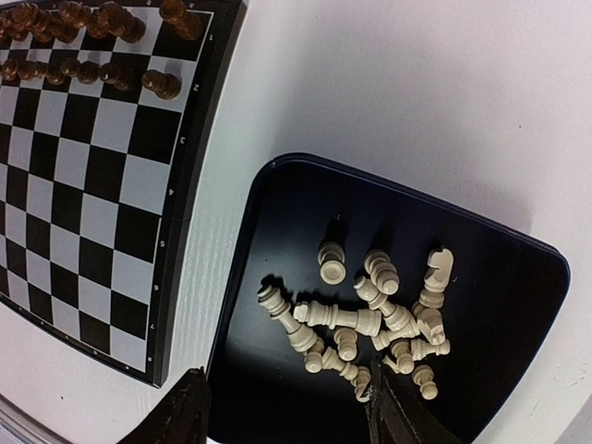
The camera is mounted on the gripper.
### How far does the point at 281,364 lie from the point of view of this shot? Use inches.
8 in from the camera.

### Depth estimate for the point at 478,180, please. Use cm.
Around 18 cm.

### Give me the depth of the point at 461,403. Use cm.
Its depth is about 18 cm.

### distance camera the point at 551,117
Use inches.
6 in from the camera.

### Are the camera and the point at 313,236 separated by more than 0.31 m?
No.

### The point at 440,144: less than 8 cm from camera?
No.

